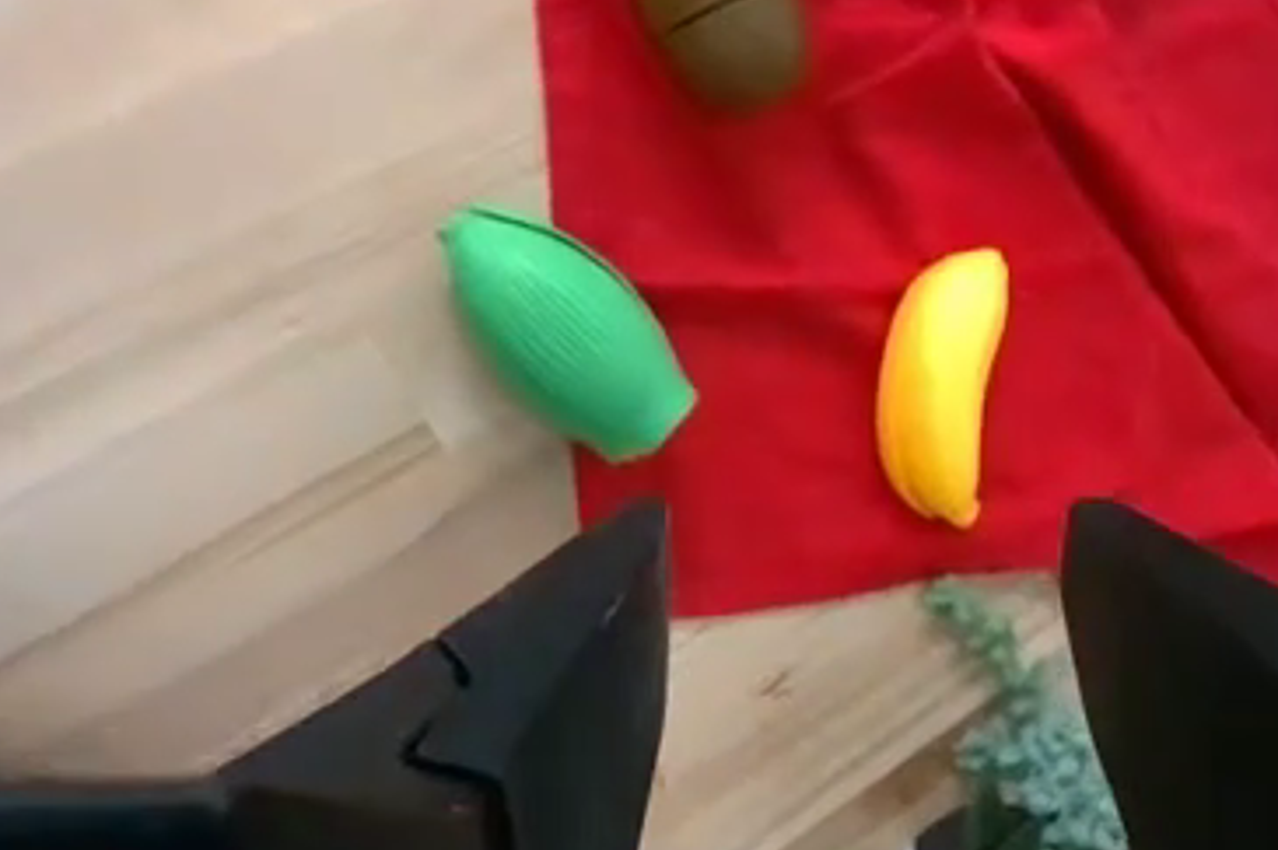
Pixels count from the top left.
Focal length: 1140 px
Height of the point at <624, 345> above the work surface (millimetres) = 42
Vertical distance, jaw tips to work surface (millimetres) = 276
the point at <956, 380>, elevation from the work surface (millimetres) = 35
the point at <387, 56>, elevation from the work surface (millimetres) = 0
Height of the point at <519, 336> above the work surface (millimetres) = 40
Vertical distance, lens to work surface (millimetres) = 378
